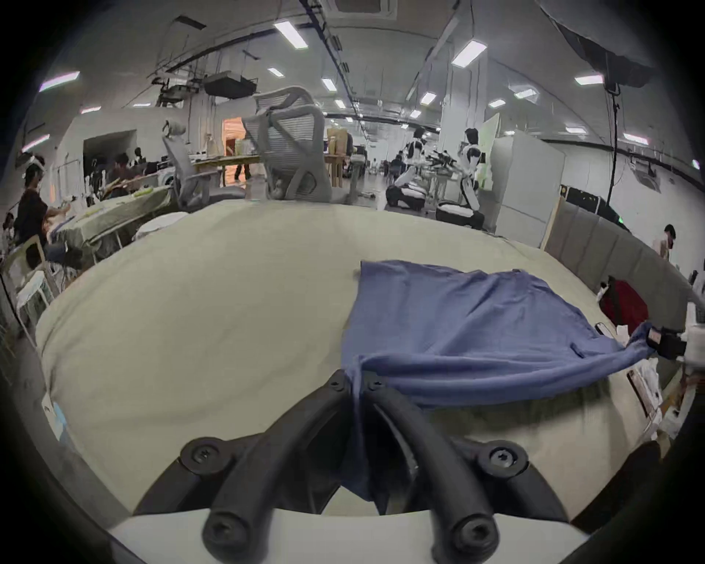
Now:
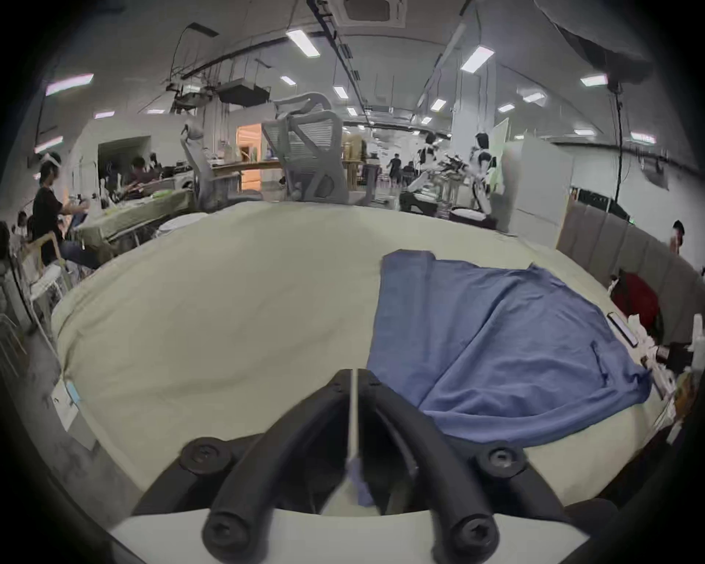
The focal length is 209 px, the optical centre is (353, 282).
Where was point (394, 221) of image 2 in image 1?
[375, 222]
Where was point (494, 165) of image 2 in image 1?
[483, 161]
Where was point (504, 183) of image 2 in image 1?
[493, 179]
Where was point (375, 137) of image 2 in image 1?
[363, 130]
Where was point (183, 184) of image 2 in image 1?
[166, 180]
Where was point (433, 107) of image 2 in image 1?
[422, 101]
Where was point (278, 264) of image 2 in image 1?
[250, 276]
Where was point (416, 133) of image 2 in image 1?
[405, 127]
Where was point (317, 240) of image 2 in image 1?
[292, 246]
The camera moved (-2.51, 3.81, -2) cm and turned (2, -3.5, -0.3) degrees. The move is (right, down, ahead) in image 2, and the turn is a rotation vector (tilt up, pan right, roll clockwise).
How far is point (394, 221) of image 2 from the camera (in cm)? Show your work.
In image 1: (375, 222)
Lens distortion: small
With the camera's turn undone = (375, 222) rotated by (-2, 3.5, 0.3) degrees = (388, 230)
Shift in y = 230 - 221 = 9 px, too small to triangulate
Depth by eye ~ 81.1 cm
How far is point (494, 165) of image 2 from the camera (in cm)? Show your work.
In image 1: (483, 161)
Lens distortion: too large to triangulate
Depth by eye ~ 213.9 cm
